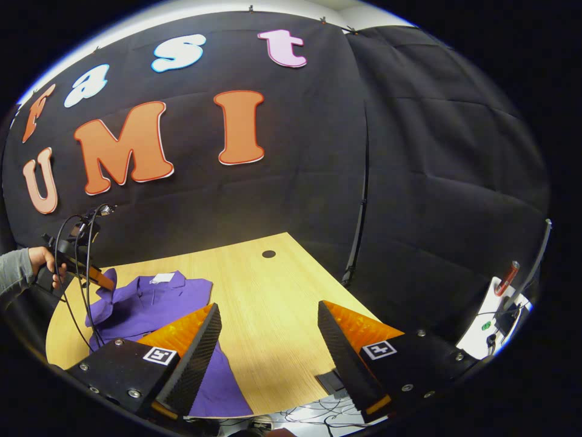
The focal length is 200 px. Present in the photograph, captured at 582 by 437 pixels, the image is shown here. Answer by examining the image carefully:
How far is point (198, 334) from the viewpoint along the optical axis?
0.086 metres

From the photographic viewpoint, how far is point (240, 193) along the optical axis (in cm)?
68.5

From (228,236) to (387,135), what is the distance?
0.785 metres

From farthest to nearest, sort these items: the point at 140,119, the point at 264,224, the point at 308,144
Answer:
the point at 264,224, the point at 308,144, the point at 140,119

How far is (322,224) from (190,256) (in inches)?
23.93

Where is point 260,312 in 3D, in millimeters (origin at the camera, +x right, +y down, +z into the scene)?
(-70, 274, 447)

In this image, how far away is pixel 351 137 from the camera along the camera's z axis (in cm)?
71.2

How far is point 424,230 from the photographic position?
639 millimetres

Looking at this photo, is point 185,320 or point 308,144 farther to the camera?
point 308,144

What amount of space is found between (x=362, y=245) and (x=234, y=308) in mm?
717

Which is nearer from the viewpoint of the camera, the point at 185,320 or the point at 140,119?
the point at 185,320

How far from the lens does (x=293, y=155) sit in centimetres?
68.9

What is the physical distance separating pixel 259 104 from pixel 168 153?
1.121 feet

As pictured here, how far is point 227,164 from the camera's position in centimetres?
59.9

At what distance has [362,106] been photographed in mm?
637

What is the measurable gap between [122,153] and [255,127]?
0.445 metres

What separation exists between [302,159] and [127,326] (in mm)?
850

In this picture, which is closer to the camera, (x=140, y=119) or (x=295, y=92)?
(x=140, y=119)

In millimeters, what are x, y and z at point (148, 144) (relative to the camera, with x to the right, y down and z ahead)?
(-415, -264, 432)

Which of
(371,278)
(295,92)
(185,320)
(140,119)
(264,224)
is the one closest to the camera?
(185,320)

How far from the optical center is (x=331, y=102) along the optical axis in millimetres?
614

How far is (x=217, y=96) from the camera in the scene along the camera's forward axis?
454 mm

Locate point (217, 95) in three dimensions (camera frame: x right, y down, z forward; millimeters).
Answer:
(-204, -430, 452)
